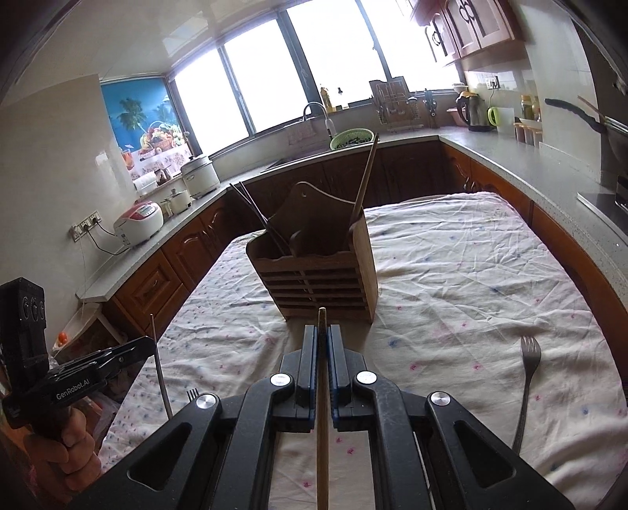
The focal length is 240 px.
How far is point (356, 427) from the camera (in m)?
0.065
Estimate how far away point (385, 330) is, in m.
0.300
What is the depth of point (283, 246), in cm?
34.5
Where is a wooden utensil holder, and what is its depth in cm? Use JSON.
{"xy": [338, 282], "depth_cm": 29.1}
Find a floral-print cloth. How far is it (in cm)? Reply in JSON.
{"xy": [467, 278], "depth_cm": 31.5}
